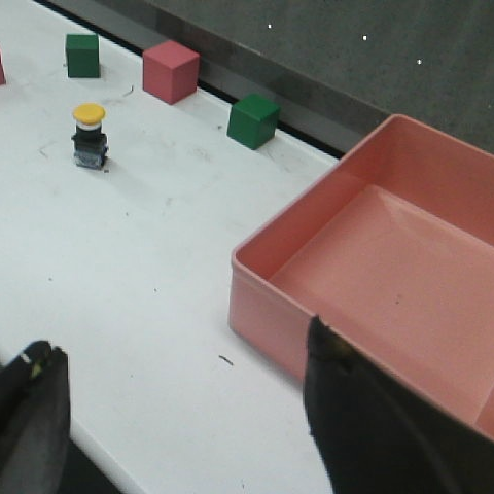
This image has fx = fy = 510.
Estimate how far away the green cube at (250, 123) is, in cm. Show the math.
Actual size ≈ 6.5 cm
Opposite edges: (240, 142), (265, 99)
Apparent size = √((265 − 240)² + (142 − 99)²) = 50 px
Depth = focal length × actual size / apparent size = 510 × 6.5 / 50 = 66.3 cm
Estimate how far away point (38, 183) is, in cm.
61.2
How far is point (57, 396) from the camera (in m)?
0.107
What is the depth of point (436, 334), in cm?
49.6
